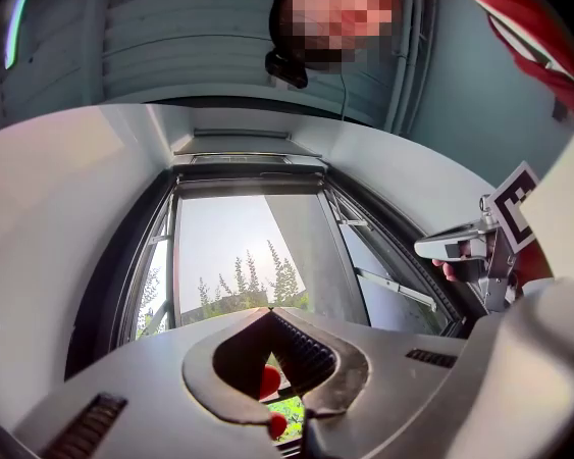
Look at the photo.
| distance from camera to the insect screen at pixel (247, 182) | 61.6 cm |
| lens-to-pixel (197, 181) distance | 53.7 cm |
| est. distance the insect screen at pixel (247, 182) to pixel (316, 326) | 62.4 cm |
